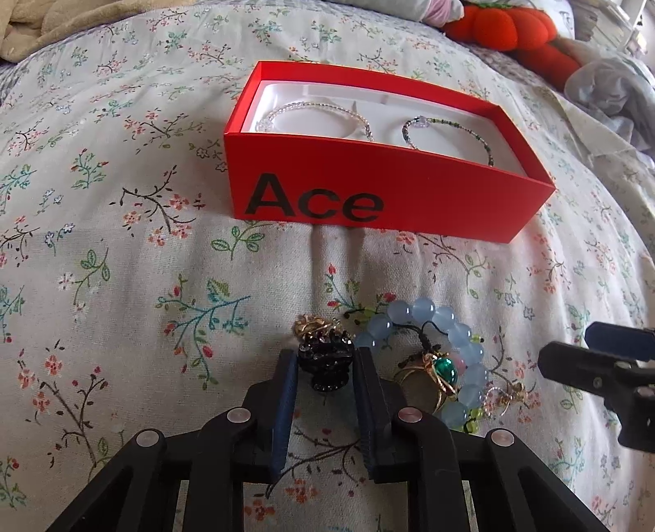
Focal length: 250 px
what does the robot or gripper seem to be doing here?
sorting jewelry into a box
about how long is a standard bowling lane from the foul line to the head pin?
it's 60 feet, or about 18.3 meters.
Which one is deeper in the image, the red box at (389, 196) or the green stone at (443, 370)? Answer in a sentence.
Comparing how far the green stone at (443, 370) and the red box at (389, 196) are from the camera, the farther is the red box.
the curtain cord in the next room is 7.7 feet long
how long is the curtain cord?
7.7 feet
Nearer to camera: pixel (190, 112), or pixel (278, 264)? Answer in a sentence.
Looking at pixel (190, 112) and pixel (278, 264), what sits nearer the lens is pixel (278, 264).
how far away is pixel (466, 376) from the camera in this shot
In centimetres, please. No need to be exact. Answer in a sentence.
From the lens, pixel (466, 376) is about 12cm away.
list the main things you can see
box, bracelets, ring, floral cloth, gripper jaws
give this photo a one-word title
jewelry
